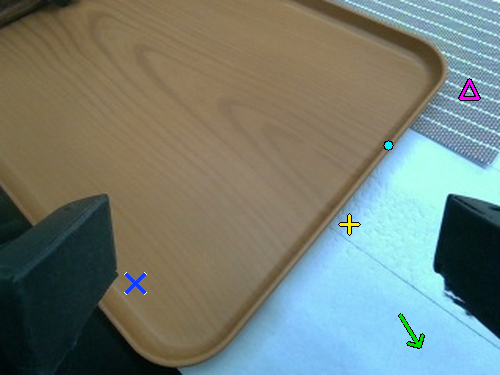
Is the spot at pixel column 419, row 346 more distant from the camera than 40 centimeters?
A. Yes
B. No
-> B.
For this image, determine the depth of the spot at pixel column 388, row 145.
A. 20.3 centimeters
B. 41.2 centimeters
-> A.
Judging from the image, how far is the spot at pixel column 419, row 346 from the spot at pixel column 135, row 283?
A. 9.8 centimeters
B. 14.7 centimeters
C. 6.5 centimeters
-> B.
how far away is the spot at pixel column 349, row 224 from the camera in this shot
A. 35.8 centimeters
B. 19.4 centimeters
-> B.
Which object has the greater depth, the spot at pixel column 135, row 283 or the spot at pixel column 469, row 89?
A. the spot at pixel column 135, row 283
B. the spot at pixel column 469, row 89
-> B.
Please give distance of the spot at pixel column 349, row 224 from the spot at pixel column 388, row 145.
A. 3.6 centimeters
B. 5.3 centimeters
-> B.
